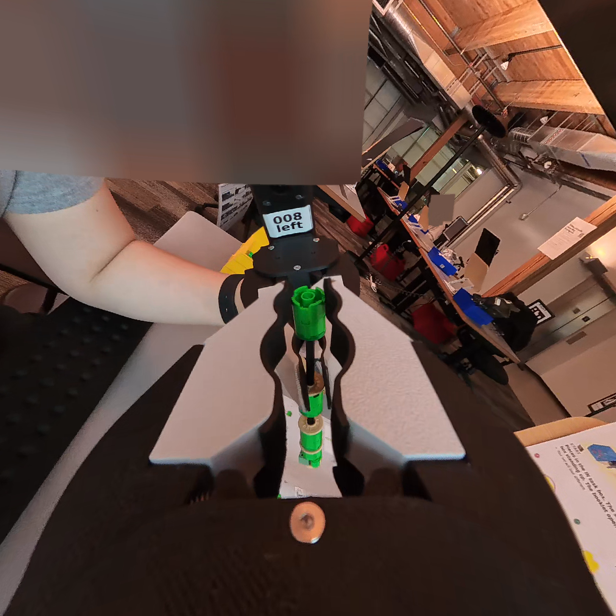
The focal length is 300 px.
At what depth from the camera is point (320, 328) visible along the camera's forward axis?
0.143 metres

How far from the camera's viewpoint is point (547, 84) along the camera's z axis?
4.735m

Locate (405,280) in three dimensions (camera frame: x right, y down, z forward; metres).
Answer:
(1.579, -0.428, 4.868)

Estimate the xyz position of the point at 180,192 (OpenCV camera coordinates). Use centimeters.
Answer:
(-92.6, -83.4, 224.5)

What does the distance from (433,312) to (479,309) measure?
1301 millimetres

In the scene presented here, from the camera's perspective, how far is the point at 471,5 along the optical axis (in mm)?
4792

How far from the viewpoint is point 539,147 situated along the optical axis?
4.701m

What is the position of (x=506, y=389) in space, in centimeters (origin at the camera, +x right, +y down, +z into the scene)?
(298.1, 122.7, 450.3)

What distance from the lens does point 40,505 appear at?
26.9 cm

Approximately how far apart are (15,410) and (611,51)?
3.610 metres

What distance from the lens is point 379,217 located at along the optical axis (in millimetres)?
4837

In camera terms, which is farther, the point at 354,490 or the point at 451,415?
the point at 354,490

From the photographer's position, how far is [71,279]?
1.189 feet

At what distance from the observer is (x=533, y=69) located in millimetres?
4851

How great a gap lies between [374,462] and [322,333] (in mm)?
81

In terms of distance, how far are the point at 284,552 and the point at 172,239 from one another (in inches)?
26.51

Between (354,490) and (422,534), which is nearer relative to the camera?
(422,534)

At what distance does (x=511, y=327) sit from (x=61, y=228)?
357.3 centimetres

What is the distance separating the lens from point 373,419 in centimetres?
7.1

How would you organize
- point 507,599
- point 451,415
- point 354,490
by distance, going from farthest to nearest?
point 354,490, point 451,415, point 507,599

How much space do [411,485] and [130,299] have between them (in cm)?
40.3

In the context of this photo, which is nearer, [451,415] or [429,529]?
[429,529]

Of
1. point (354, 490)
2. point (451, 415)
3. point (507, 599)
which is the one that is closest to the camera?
point (507, 599)
